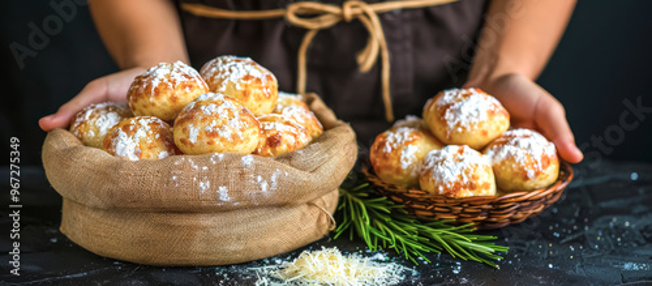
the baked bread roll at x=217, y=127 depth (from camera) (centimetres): 60.7
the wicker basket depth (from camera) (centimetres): 66.4
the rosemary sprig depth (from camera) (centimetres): 67.5
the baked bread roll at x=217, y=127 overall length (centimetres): 6.0
